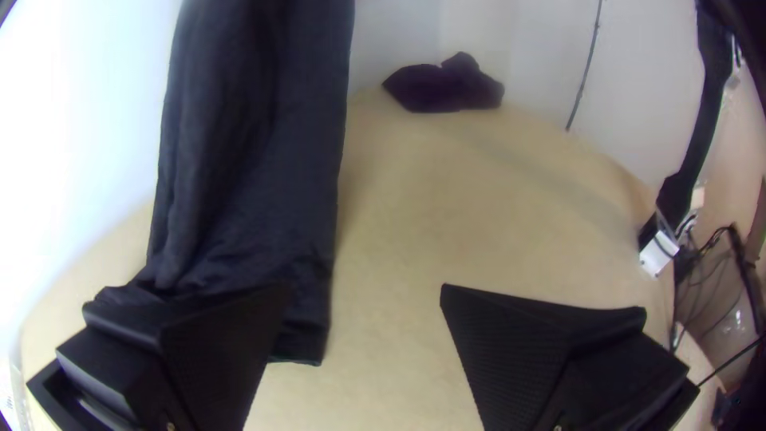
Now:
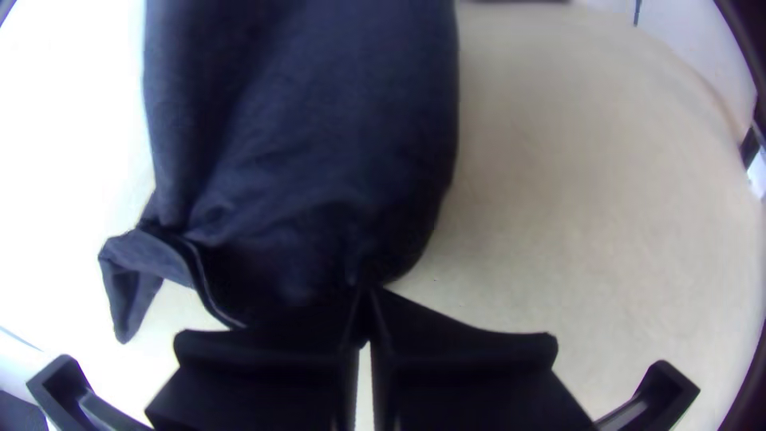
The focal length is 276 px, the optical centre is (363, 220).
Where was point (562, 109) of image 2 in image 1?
[439, 231]
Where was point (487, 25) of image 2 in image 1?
[412, 145]
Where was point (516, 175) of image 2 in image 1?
[389, 280]
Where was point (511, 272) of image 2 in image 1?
[373, 336]
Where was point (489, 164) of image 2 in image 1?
[373, 271]
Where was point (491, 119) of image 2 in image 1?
[383, 238]
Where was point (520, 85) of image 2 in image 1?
[414, 210]
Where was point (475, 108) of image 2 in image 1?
[376, 229]
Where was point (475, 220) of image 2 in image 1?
[357, 305]
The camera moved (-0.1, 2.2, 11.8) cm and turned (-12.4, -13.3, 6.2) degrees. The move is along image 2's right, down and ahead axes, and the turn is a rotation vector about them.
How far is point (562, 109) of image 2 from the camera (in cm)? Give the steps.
Match in image 1: (439, 231)
Lens distortion: too large to triangulate
Depth by eye ≈ 16.4 cm
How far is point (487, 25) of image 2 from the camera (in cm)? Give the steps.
Match in image 1: (412, 145)
Lens distortion: too large to triangulate
Depth by eye ≈ 26.2 cm
